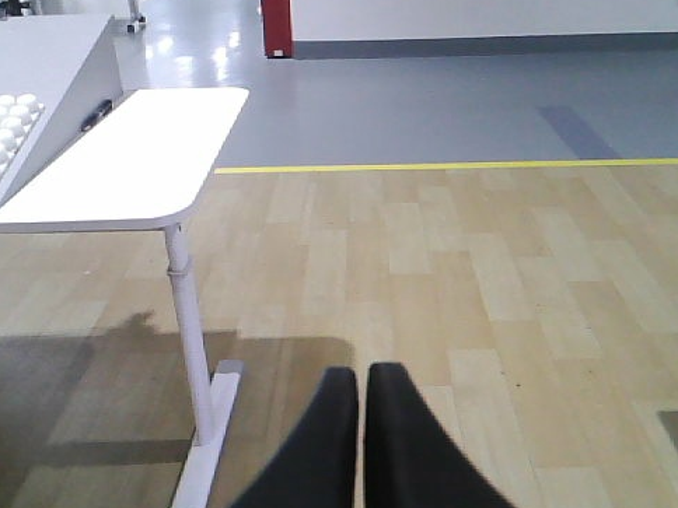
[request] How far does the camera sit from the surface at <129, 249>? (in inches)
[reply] 85.4 in.
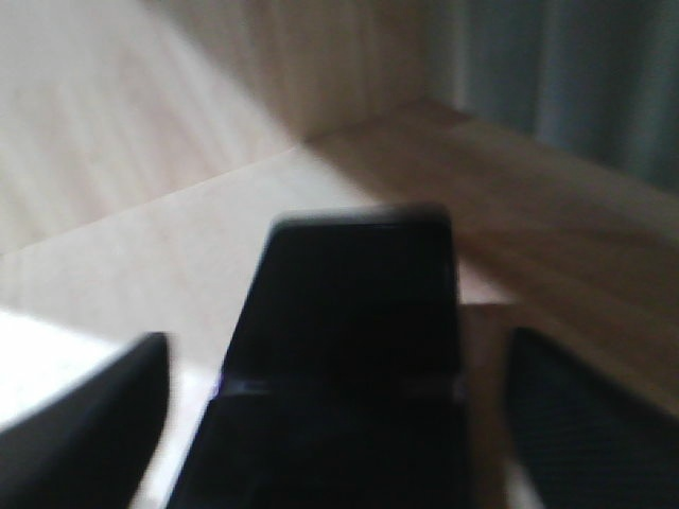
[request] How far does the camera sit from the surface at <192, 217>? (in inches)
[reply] 10.8 in.
